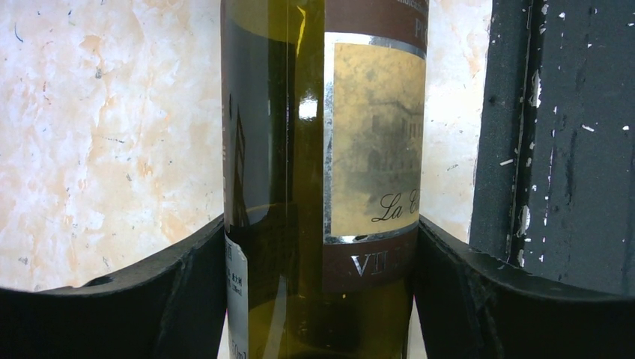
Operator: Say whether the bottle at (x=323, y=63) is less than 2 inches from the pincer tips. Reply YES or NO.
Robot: NO
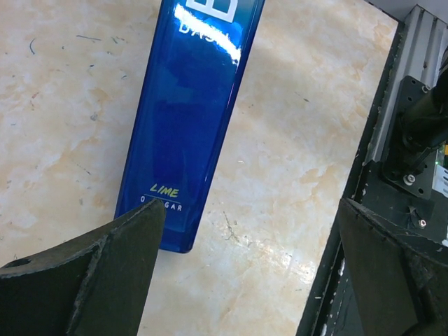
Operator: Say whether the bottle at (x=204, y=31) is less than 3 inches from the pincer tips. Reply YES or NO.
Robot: NO
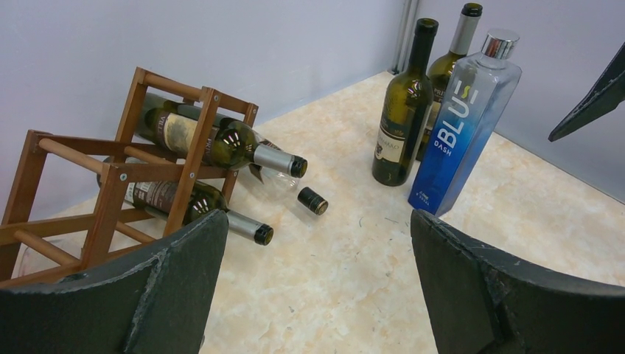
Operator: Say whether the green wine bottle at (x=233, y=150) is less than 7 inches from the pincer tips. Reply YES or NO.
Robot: NO
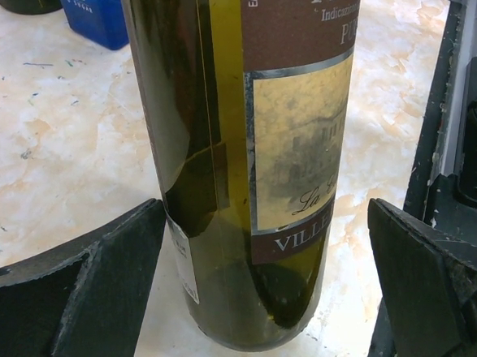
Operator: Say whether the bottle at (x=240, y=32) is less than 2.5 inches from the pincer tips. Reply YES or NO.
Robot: NO
